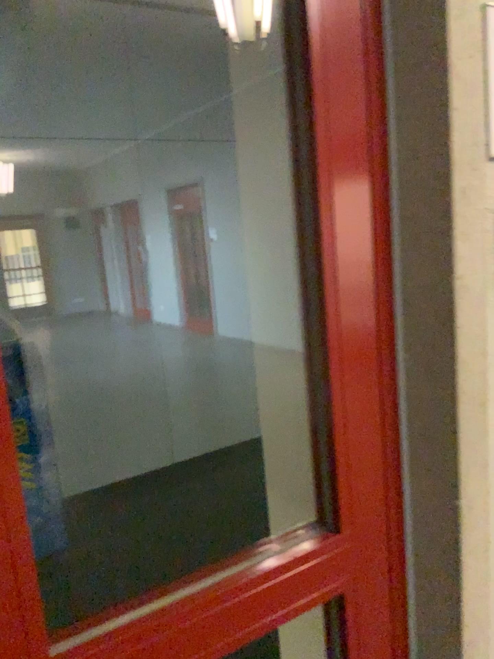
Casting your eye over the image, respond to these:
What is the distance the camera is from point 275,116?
1.29m

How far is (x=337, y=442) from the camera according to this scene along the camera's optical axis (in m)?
0.79

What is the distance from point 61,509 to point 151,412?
0.84 meters

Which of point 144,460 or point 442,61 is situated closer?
point 442,61

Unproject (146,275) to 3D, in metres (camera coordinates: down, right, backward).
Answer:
(-0.29, -0.62, -3.43)

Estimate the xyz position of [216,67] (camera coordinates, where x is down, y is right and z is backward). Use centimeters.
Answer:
(-166, -19, -357)

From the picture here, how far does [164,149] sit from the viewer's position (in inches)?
135

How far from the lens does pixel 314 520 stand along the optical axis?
886mm

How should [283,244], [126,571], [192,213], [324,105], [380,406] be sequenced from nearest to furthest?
[324,105], [380,406], [283,244], [126,571], [192,213]

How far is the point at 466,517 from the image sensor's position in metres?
0.83

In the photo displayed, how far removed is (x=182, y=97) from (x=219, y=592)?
10.8 ft

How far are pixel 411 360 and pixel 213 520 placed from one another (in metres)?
2.51

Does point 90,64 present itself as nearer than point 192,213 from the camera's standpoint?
Yes

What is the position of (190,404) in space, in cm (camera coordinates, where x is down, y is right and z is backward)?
(55, -37, -368)

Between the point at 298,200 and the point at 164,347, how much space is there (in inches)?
113

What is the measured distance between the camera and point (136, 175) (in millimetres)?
3340

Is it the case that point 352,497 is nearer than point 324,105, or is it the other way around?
point 324,105

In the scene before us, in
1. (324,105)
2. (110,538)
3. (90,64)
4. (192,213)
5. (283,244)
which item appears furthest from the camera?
(192,213)

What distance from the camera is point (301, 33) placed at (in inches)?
28.2

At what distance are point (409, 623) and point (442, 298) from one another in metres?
0.54

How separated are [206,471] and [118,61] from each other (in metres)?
2.59

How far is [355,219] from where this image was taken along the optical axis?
2.44 feet

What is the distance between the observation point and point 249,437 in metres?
3.93
